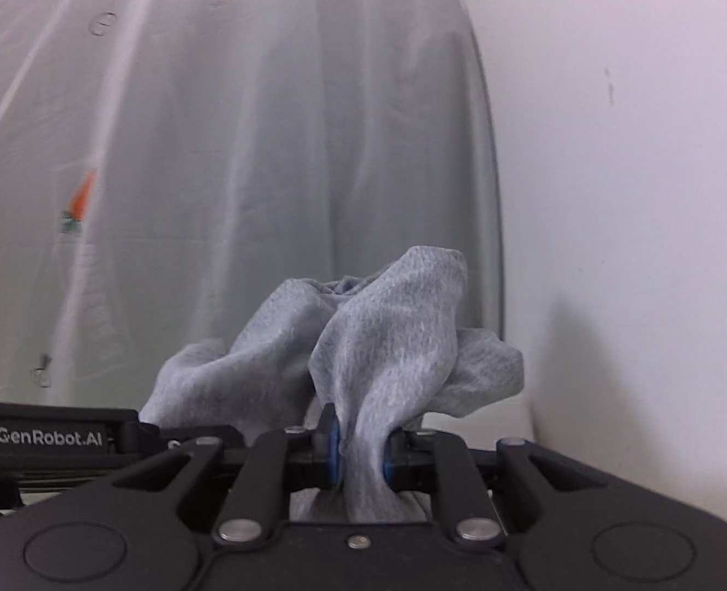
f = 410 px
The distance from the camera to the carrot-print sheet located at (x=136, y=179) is thirty centimetres.
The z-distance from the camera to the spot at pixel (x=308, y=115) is thirty centimetres.
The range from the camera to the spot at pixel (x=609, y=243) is sixteen centimetres.
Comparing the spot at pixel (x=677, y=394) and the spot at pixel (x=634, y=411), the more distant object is the spot at pixel (x=634, y=411).
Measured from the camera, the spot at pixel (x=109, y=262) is thirty-one centimetres away.
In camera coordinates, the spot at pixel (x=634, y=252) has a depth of fourteen centimetres.
